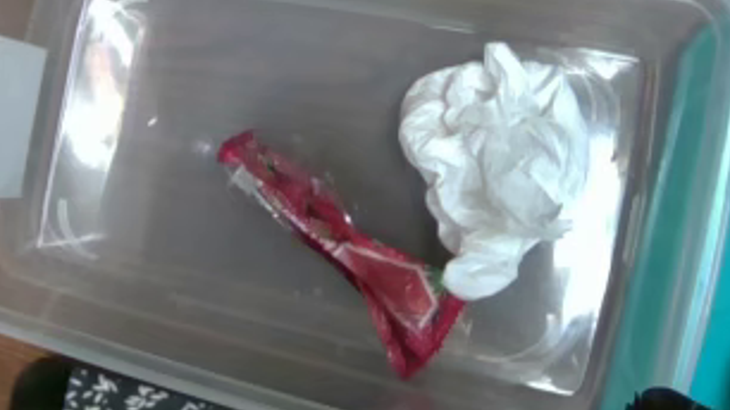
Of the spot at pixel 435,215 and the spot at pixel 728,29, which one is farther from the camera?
The spot at pixel 435,215 lies farther out.
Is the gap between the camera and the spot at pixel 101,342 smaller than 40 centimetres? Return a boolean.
true
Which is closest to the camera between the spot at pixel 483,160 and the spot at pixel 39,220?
That's the spot at pixel 483,160.
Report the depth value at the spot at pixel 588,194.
That's 37.0 centimetres.
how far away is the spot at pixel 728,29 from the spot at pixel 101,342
That's roughly 26.7 centimetres.
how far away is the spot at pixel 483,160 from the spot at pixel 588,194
My estimate is 7.1 centimetres.
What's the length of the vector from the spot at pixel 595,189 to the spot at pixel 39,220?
I'd say 28.7 centimetres.
